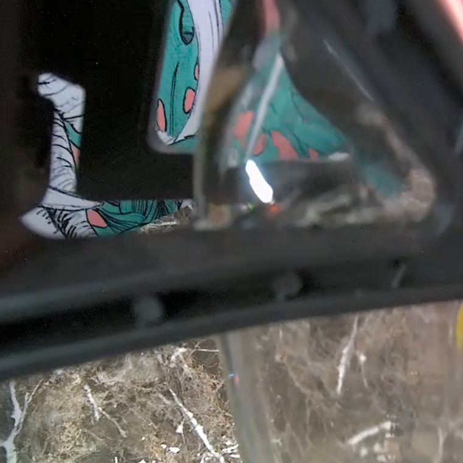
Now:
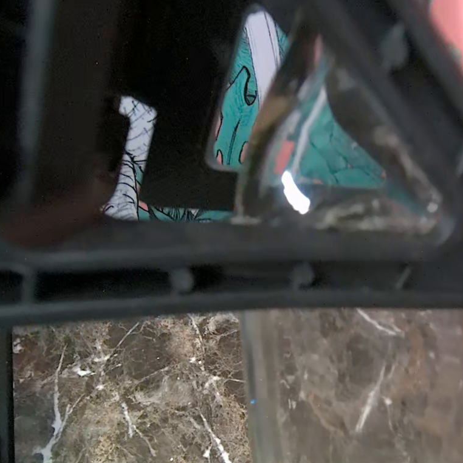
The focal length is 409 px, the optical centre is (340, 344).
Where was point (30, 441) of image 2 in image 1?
out of view
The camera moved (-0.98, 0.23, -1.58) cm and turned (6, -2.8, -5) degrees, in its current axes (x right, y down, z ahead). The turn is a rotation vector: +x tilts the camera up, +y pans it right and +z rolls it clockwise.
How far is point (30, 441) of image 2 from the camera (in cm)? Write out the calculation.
In image 1: out of view, so can't triangulate
Depth by eye: about 42.5 cm
